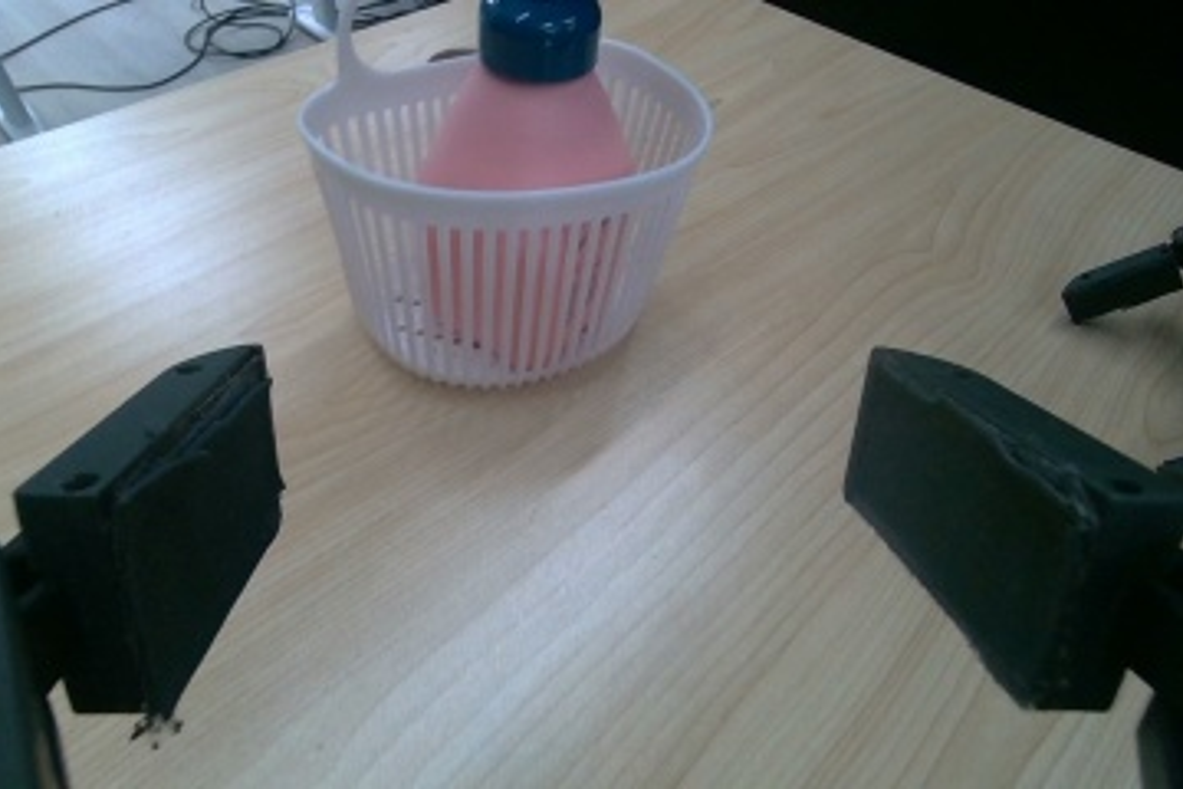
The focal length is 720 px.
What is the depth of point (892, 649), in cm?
22.6
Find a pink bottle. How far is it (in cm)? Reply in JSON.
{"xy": [530, 126], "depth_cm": 22.0}
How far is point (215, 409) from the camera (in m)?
0.09
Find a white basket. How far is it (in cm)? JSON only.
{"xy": [501, 277], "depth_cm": 23.6}
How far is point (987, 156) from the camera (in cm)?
41.6
